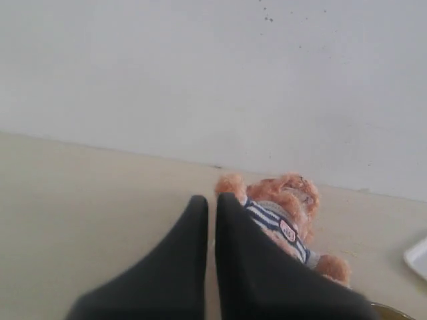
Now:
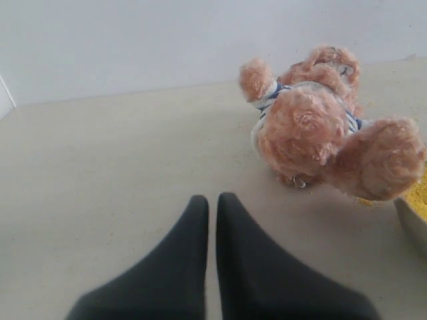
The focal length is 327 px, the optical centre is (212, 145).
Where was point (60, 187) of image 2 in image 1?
[15, 238]
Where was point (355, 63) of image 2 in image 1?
[316, 195]
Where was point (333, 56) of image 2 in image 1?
[300, 185]
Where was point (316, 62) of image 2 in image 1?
[284, 185]
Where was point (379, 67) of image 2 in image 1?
[337, 191]
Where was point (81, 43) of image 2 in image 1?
[80, 93]
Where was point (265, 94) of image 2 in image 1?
hidden
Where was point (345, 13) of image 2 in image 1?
[318, 139]
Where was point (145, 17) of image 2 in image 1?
[147, 91]
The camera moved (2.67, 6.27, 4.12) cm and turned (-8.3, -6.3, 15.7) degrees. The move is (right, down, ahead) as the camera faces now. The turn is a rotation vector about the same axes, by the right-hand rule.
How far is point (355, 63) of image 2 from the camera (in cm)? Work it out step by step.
Same point in image 1: (316, 195)
Lens distortion: small
With the camera's turn undone = (316, 195) rotated by (8.3, 6.3, -15.7) degrees = (360, 113)
Shift in y = 113 - 63 = 50 px
Pixels from centre = 113 - 145 = -32 px
Depth = (focal length · move down - pixels from centre · move ahead) / shift = (327 · 6.27 - (-32) · 4.12) / 50 = (2050.29 - (-131.84)) / 50 = 2182.13 / 50 = 43.6 cm
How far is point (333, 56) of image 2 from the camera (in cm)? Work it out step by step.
Same point in image 1: (300, 185)
Lens distortion: small
With the camera's turn undone = (300, 185) rotated by (8.3, 6.3, -15.7) degrees = (341, 107)
Shift in y = 107 - 56 = 51 px
Pixels from centre = 107 - 145 = -38 px
Depth = (focal length · move down - pixels from centre · move ahead) / shift = (327 · 6.27 - (-38) · 4.12) / 51 = (2050.29 - (-156.56)) / 51 = 2206.85 / 51 = 43.3 cm
